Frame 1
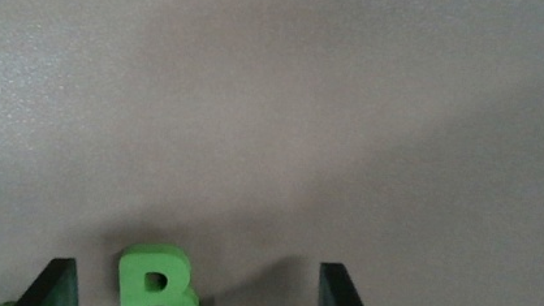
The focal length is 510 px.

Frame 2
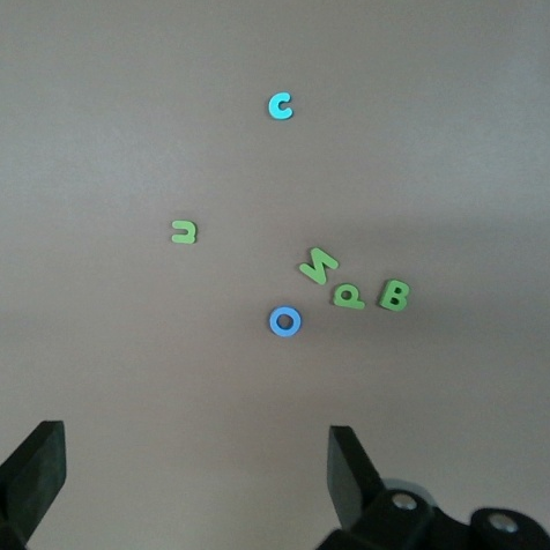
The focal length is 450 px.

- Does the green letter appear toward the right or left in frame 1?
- left
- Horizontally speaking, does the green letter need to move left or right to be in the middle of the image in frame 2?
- left
